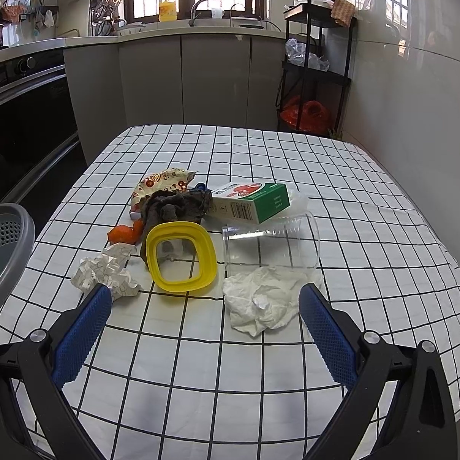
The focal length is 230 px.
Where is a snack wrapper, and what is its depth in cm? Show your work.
Location: (162, 182)
Edges: (130, 196), (194, 171)
Apparent size = √((194 - 130)² + (196 - 171)²) = 69 px
Real size ≈ 9.9 cm
Distance from the camera = focal length × real size / apparent size = 230 × 9.9 / 69 = 33.0 cm
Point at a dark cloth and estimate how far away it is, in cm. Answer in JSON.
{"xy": [174, 205], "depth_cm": 27.5}
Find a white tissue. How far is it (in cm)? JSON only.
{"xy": [261, 302], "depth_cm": 19.1}
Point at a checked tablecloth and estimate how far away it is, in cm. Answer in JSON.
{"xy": [242, 367], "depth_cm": 17.6}
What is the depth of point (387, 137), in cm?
51.0
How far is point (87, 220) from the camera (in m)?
0.32
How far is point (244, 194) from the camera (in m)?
0.24
